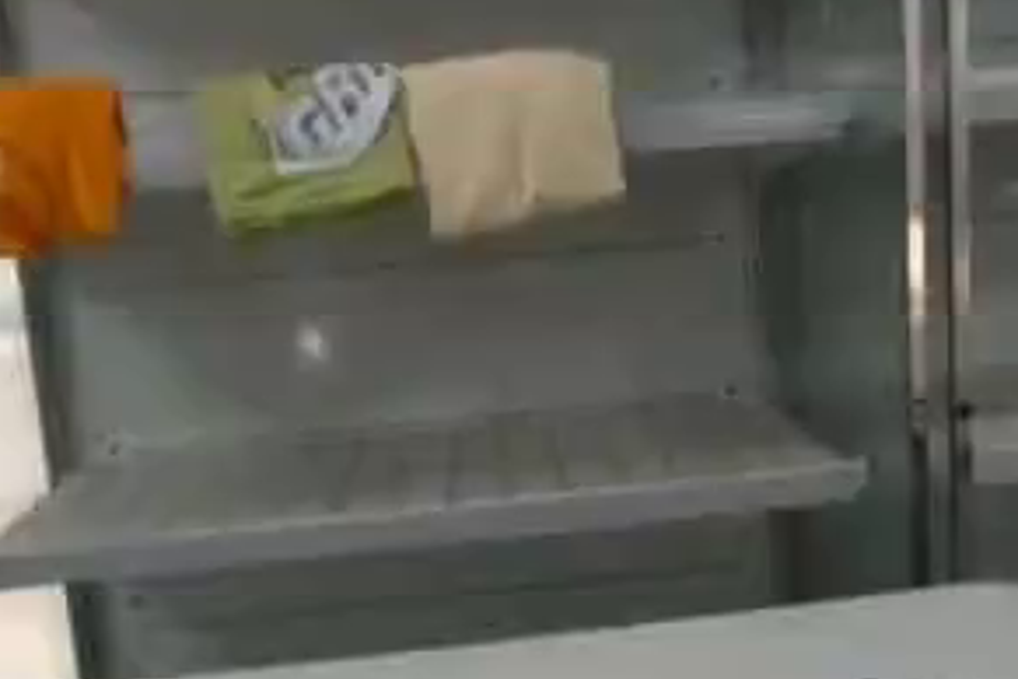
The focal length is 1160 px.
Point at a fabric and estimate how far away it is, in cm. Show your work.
Location: (19, 145)
Edges: (19, 82), (19, 257)
Size in the image = 257 - 82 = 175 px
True size ≈ 15.5 cm
Depth = focal length * true size / size in the image = 1160 * 15.5 / 175 = 102.7 cm
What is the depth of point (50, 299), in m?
1.423
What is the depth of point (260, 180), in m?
1.059
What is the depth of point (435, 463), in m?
1.322
